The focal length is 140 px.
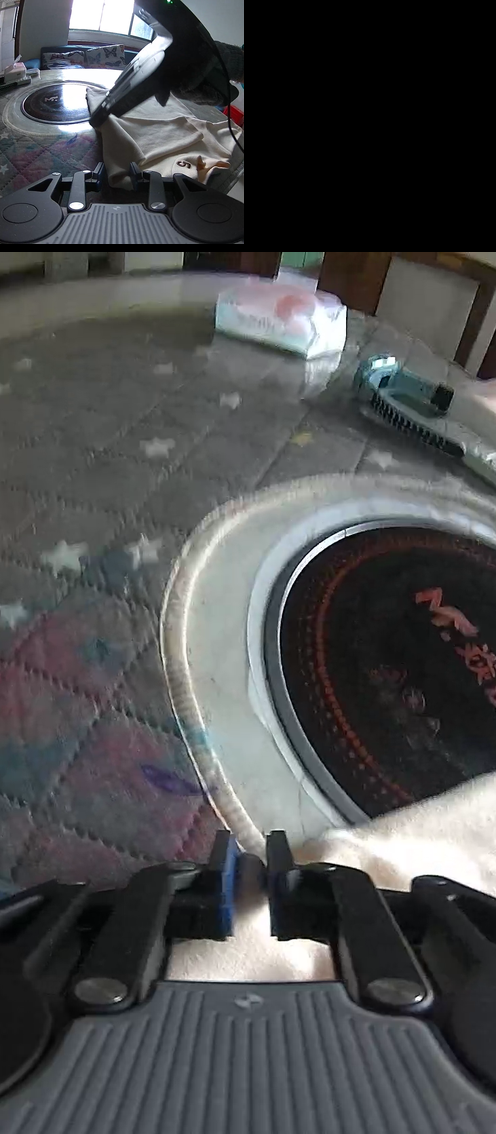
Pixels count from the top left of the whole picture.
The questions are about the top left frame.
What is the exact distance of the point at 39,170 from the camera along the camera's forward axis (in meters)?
0.151

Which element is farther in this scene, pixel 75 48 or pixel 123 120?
pixel 75 48

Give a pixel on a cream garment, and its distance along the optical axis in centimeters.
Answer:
(156, 129), 26.1 centimeters

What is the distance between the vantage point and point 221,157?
0.228 metres

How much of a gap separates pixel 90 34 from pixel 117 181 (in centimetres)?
293.2

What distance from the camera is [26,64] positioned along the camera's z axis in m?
1.220

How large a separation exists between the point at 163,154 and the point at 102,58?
2033mm

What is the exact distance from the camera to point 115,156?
17.0 centimetres

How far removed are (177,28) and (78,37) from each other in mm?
2841

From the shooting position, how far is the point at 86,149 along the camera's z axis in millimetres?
204

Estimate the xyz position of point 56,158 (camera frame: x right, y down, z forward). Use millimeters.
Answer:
(-91, 50, 175)

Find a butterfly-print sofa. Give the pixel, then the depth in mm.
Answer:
(86, 58), 1876 mm

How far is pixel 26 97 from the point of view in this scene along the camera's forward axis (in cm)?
31.4

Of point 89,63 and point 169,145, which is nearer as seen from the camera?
point 169,145

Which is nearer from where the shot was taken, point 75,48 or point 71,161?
point 71,161

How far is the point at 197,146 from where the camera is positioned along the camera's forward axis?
248 mm

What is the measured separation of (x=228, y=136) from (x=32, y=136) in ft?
1.550

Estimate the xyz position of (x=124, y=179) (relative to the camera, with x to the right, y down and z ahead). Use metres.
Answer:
(0.004, 0.066, 0.152)

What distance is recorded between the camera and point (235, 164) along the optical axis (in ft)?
0.753
